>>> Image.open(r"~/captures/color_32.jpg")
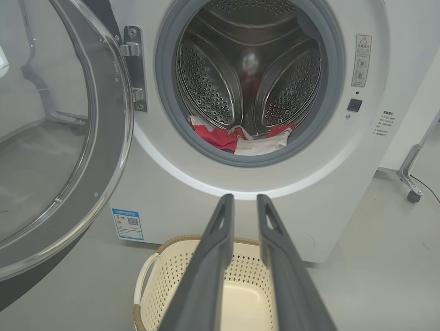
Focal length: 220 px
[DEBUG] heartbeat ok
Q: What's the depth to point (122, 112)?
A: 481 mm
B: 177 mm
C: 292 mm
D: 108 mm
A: C
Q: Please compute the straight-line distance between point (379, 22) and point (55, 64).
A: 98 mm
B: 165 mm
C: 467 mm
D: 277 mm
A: C
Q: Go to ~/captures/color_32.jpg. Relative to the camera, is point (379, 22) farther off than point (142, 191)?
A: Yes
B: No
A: B
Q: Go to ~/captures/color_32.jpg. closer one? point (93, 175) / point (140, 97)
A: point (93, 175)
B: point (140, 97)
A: A
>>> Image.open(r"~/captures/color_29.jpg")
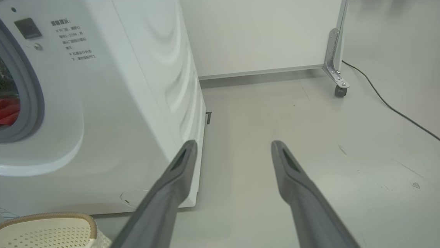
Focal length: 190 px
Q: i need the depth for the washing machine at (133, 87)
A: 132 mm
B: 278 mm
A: B
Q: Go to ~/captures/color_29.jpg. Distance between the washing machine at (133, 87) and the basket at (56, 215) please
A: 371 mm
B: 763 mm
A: A
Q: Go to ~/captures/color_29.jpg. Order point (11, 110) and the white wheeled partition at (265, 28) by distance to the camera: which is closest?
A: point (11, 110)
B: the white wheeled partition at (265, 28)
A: A
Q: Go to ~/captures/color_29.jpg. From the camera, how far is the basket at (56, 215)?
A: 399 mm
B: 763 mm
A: A
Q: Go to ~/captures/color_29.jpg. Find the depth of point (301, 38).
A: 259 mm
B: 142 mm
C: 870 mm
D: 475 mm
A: C
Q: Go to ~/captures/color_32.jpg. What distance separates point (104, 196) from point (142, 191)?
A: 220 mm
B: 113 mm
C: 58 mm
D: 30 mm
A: A
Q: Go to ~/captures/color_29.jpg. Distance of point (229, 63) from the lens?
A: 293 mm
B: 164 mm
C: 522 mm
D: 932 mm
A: D
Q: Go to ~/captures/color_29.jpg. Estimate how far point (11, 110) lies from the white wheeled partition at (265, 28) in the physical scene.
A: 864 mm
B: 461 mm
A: A
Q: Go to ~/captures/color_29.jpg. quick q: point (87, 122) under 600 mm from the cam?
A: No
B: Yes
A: B
